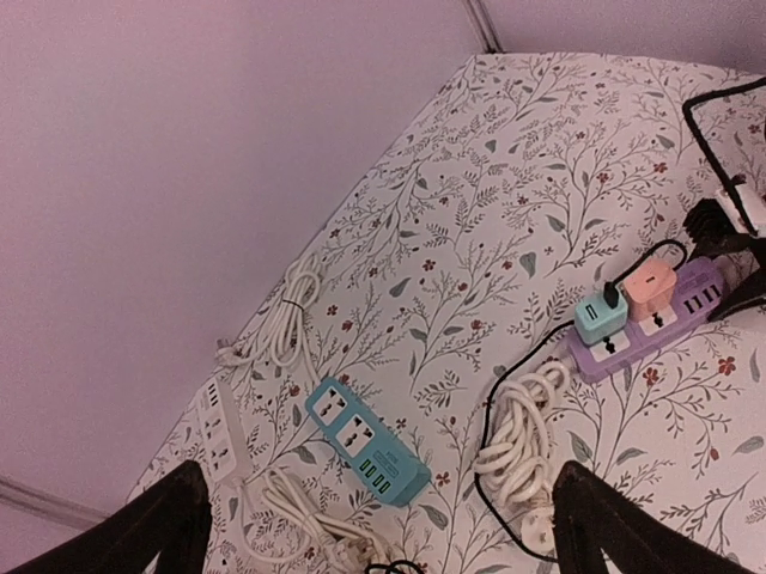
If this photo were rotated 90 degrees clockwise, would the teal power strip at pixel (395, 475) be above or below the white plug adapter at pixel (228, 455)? Below.
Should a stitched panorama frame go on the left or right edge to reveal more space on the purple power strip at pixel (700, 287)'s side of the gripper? Right.
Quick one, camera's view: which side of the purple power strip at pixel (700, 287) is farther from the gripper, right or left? Right.
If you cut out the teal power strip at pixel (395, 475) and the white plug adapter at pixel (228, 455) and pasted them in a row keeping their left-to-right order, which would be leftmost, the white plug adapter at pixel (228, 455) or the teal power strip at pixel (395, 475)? The white plug adapter.
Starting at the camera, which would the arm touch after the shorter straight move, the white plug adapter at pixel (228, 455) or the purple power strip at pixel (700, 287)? The purple power strip.
